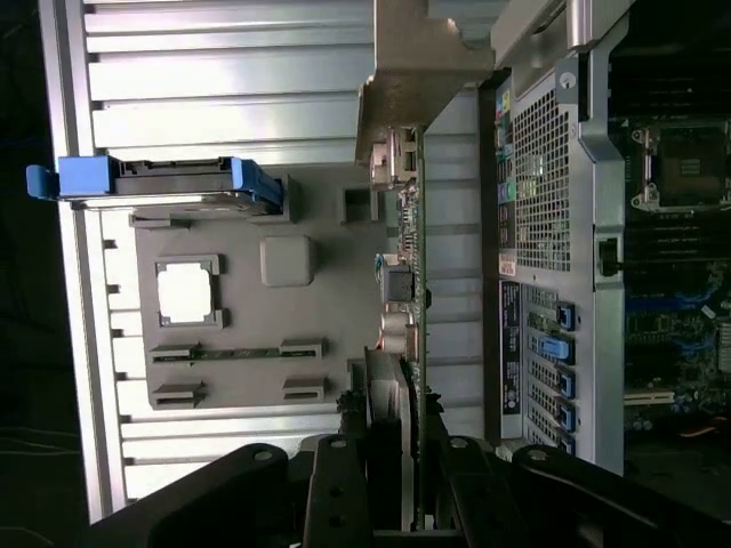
**Question:** depth from camera for the point at (111, 30)
Report lengths in mm. Just the number.
**Answer:** 384

**Question:** Guess how far the point at (331, 127) is from the lens. Report lengths in mm. Just the number.
**Answer:** 390

**Question:** Estimate the distance that separates the point at (199, 313) and the point at (706, 183). Report lengths in mm. Just the number.
**Answer:** 446

**Question:** From where this photo was taken, how far away is the point at (539, 404) (mm)? Just the number.
**Answer:** 362

**Question:** distance camera the point at (387, 226)
Report lengths in mm. Just the number.
**Answer:** 396

